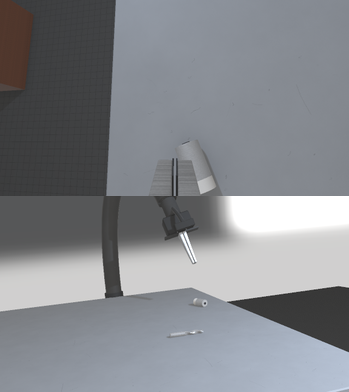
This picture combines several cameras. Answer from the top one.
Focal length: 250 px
camera to pixel (x=95, y=111) distance pls
Answer in metres. Round it.
=> 1.4 m
Which is at less depth: the battery at (x=198, y=163) or pixel (x=17, y=101)?
=> the battery at (x=198, y=163)
When you look at this photo, can you tell me which of the two, pixel (x=87, y=127) or pixel (x=334, y=43), is positioned farther away from the camera that took it?
=> pixel (x=87, y=127)
Estimate how far from the lens pixel (x=67, y=11) is. Answer in metres. Round it.
=> 1.5 m
What distance is pixel (x=31, y=104) from the camera at, in metres? Round it.
=> 1.5 m
How far is the battery at (x=198, y=163) to pixel (x=31, y=104), in metres? Round it.
=> 1.5 m
